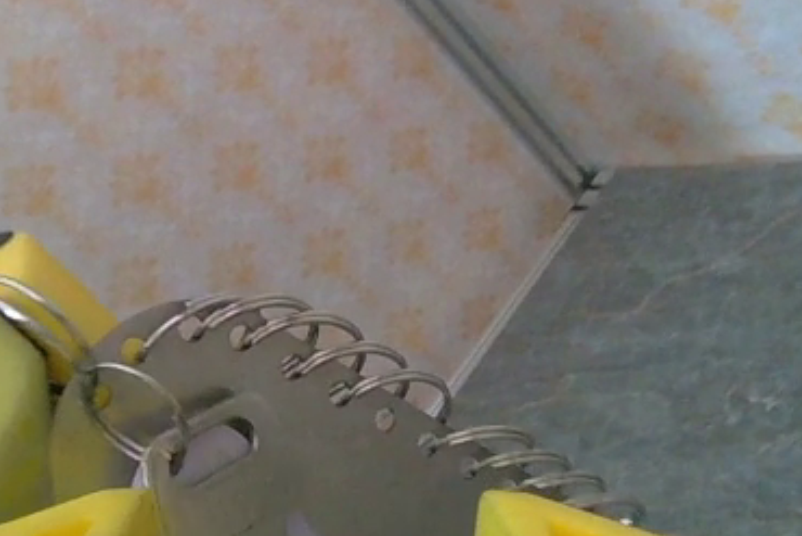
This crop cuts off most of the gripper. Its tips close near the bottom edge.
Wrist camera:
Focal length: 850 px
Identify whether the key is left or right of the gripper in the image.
Left.
